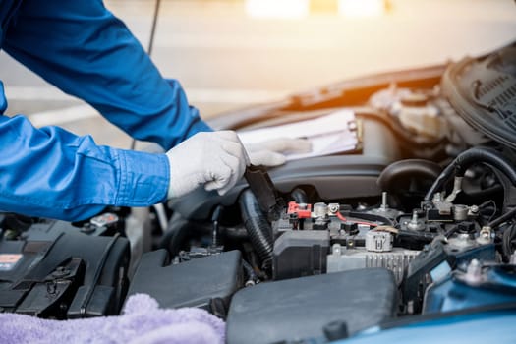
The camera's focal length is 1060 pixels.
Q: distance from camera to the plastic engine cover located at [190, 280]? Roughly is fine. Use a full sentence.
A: The camera sees the plastic engine cover located at [190, 280] at a depth of 1.5m.
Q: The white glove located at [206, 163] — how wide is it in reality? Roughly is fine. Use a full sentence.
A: The real width of the white glove located at [206, 163] is roughly 0.1m.
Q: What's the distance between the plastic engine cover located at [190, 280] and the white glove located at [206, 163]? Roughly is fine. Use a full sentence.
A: The 3D distance between the plastic engine cover located at [190, 280] and the white glove located at [206, 163] comes to 0.2m.
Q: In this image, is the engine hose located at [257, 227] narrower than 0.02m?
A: no
